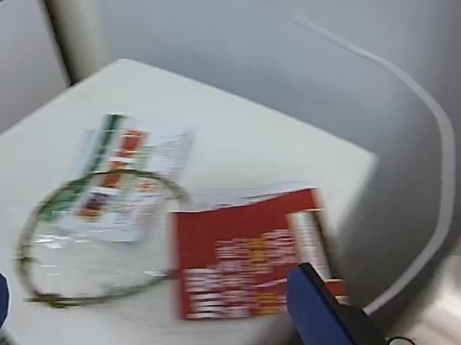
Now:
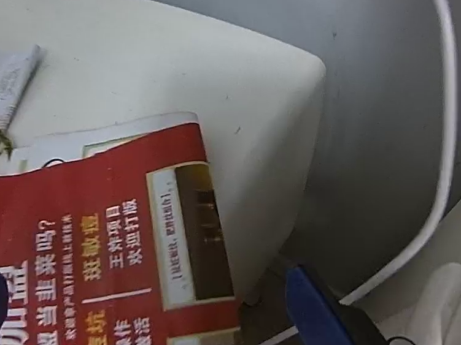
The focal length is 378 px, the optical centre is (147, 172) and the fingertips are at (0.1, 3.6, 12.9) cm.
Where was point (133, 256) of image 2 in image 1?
[288, 259]
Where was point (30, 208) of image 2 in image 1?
[212, 233]
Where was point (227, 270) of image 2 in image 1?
[341, 265]
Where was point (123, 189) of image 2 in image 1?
[275, 223]
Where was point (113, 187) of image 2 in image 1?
[269, 221]
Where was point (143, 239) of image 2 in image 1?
[295, 249]
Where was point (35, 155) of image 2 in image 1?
[204, 201]
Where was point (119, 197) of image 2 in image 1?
[273, 227]
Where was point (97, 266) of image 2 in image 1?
[265, 266]
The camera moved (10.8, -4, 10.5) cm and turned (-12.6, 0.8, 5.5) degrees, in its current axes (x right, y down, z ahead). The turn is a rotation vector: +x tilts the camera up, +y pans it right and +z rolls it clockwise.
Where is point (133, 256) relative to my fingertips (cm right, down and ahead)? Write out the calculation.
Match in image 1: (288, 259)
Lens distortion: too large to triangulate
Estimated depth ≈ 15.7 cm
Right of the camera = (x - centre x) * depth / focal length = (133 - 147) * 15.7 / 378 = -0.6 cm
Down from the camera = (y - centre y) * depth / focal length = (256 - 172) * 15.7 / 378 = 3.5 cm
From the fingertips = (right, down, depth) - fingertips = (-0.6, 3.5, 15.7) - (0.1, 3.6, 12.9) = (-0.7, -0.1, 2.8) cm
Would closing now pinch that exact spot? no
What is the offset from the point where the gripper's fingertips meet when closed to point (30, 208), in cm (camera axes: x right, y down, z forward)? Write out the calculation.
Match in image 1: (212, 233)
Lens distortion: small
Corrected for the turn = (212, 233) rotated by (12.6, -0.8, -5.5) degrees = (207, 143)
Parallax in x = 207 - 30 = 177 px
Pixels from centre = 207 - 147 = 60 px
Depth = (focal length * move right - pixels from centre * move ahead) / parallax = (378 * 10.8 - 60 * 10.5) / 177 = (4082.4 - 630) / 177 = 3452.4 / 177 = 19.5 cm
Right of the camera ≈ -6.2 cm
Down from the camera ≈ 1.9 cm
From the fingertips = (right, down, depth) - fingertips = (-6.2, 1.9, 19.5) - (0.1, 3.6, 12.9) = (-6.3, -1.7, 6.6) cm
Would closing now pinch that exact spot? no
